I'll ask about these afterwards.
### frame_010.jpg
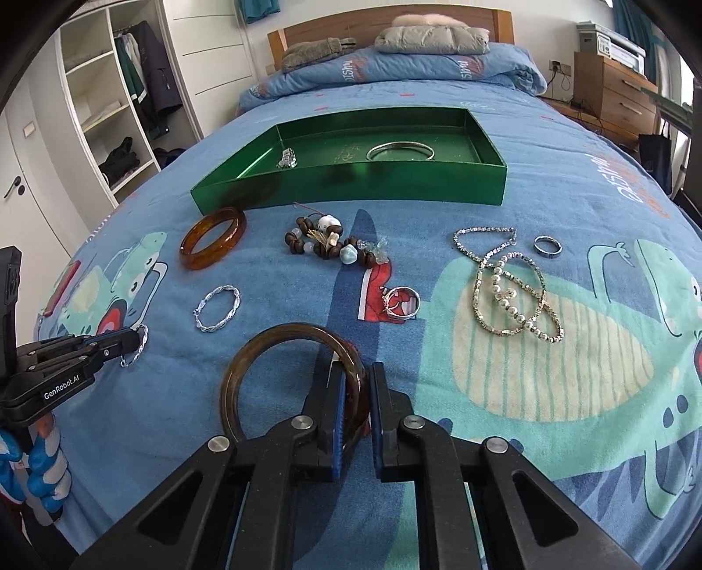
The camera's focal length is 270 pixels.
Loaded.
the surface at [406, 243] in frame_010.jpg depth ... 6.7 in.
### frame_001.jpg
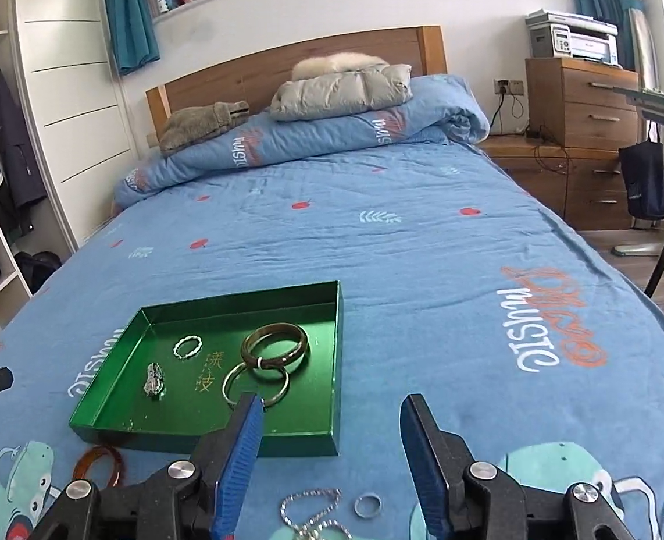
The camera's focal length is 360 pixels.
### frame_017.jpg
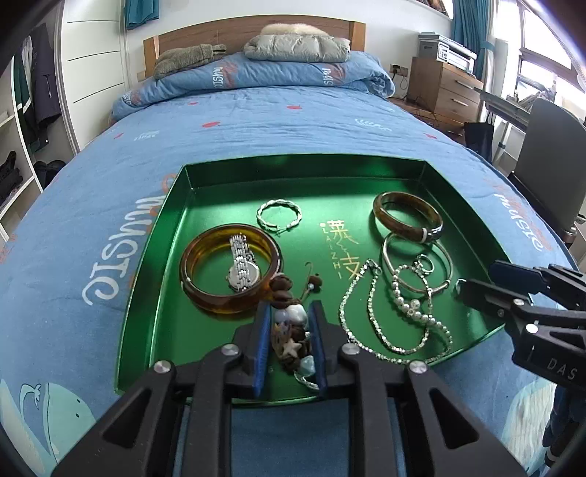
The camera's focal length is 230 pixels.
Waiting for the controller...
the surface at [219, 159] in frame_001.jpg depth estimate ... 52.4 in.
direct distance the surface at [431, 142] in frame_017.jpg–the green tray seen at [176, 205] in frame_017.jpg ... 22.1 in.
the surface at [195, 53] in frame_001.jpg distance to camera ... 62.4 in.
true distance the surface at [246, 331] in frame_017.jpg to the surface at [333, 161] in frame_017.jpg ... 8.0 in.
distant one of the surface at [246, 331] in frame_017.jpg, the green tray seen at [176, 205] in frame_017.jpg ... The green tray seen at [176, 205] in frame_017.jpg.
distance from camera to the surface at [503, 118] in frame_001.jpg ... 63.1 in.
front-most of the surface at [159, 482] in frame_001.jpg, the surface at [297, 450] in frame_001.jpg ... The surface at [159, 482] in frame_001.jpg.
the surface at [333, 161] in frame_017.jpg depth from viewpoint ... 9.2 in.
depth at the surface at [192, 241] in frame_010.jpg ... 9.1 in.
